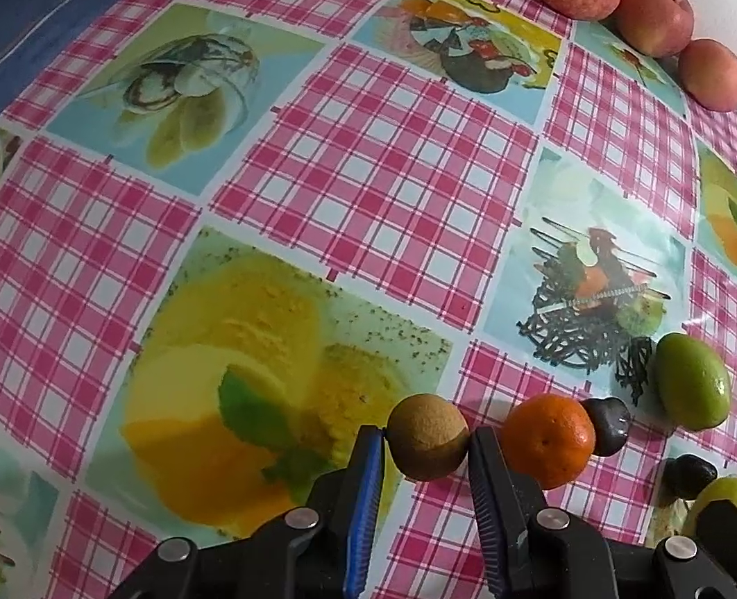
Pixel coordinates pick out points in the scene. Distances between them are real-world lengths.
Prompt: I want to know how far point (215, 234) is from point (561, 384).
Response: approximately 16.3cm

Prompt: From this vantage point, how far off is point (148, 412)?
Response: approximately 14.3cm

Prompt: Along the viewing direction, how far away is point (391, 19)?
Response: approximately 22.2cm

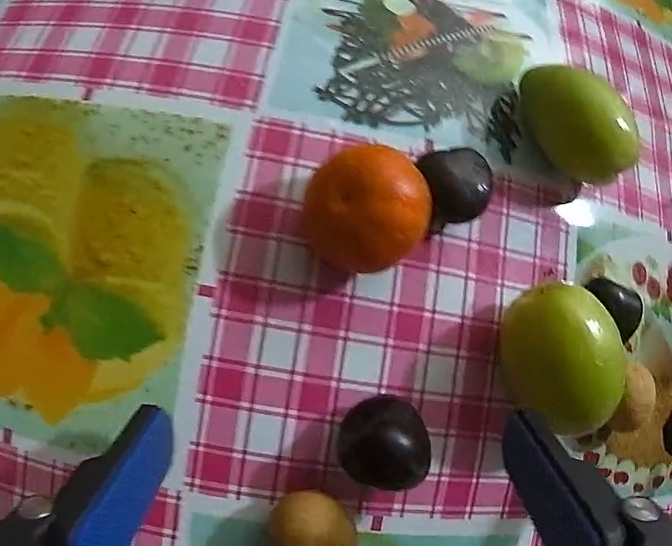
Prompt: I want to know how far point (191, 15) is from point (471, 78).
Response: approximately 11.3cm

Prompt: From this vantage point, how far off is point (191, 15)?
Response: approximately 15.7cm

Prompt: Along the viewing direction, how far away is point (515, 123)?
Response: approximately 17.4cm

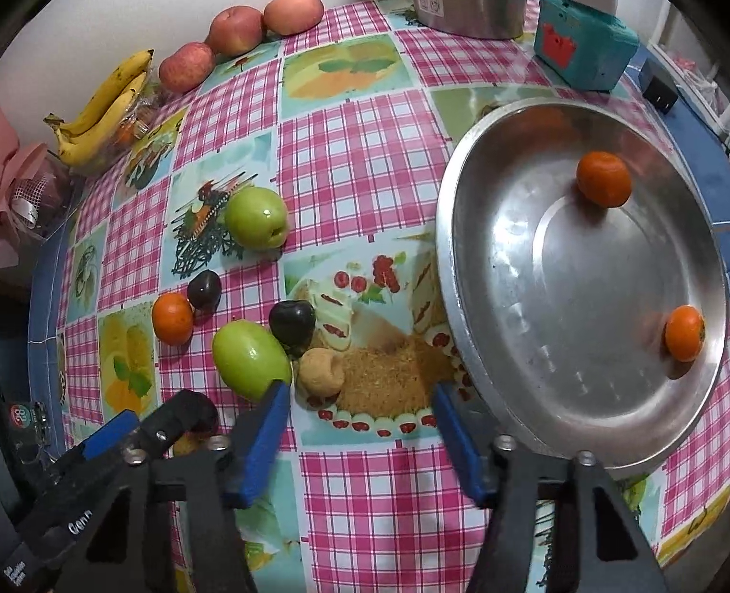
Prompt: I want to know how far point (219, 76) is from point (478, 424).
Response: approximately 43.7cm

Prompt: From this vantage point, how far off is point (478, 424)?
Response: approximately 8.1cm

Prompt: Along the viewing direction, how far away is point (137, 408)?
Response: approximately 19.2cm

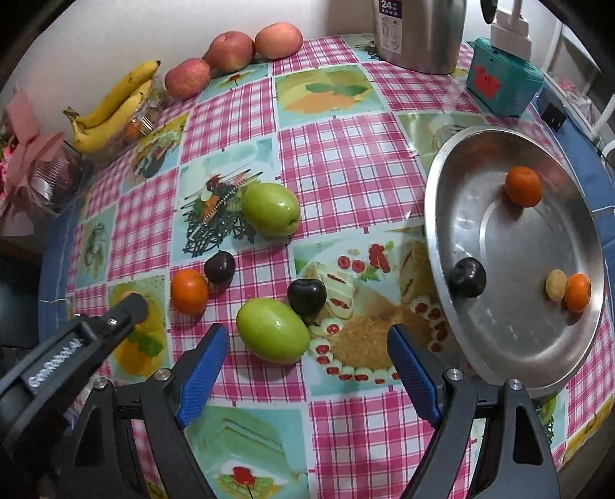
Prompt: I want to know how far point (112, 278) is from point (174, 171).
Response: approximately 15.6cm

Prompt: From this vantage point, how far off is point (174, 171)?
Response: approximately 23.8cm

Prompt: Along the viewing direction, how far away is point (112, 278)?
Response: approximately 22.4cm

